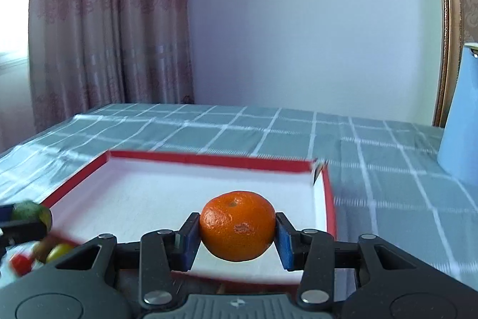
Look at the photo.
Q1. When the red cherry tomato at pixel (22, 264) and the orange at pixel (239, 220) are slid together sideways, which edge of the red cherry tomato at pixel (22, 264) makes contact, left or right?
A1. right

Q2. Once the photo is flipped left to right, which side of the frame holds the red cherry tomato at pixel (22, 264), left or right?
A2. right

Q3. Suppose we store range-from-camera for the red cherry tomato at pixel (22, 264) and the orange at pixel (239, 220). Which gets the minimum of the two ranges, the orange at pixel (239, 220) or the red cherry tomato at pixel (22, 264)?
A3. the orange

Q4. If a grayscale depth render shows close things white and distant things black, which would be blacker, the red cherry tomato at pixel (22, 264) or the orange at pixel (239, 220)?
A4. the red cherry tomato

